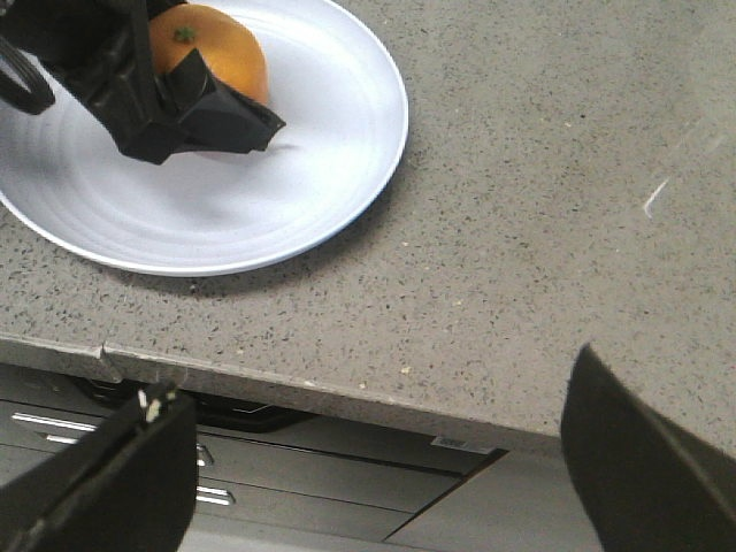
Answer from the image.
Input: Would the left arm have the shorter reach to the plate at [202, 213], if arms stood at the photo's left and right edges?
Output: yes
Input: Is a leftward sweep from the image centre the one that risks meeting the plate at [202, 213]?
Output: yes
